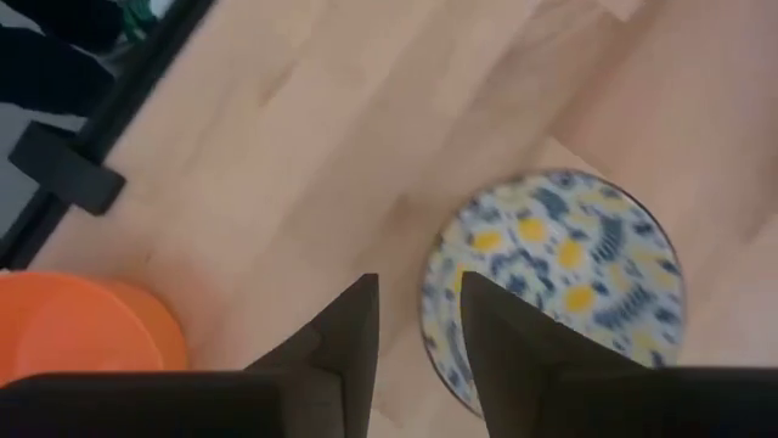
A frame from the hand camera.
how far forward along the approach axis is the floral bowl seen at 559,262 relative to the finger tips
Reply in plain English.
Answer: About 10.1 cm.
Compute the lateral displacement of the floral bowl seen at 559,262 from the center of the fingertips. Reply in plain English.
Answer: Maybe 8.6 cm right.
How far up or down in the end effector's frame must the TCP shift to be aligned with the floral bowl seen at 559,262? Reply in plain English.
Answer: The gripper should go 4.2 cm down.
